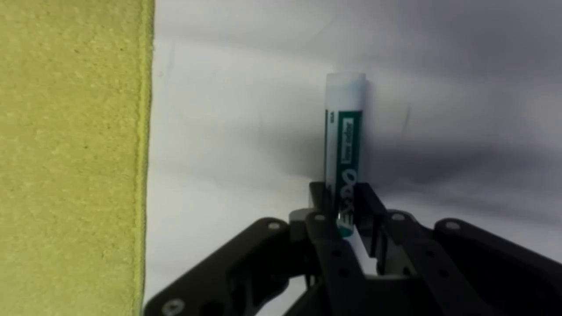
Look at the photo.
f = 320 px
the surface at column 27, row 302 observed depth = 221 mm.
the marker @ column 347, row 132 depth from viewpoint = 154 mm.
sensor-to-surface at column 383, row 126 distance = 173 mm.
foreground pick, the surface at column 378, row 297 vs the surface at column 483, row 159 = The surface at column 378, row 297.
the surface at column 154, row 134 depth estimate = 186 mm.
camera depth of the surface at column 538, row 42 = 156 mm.
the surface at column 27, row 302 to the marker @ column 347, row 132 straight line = 243 mm.
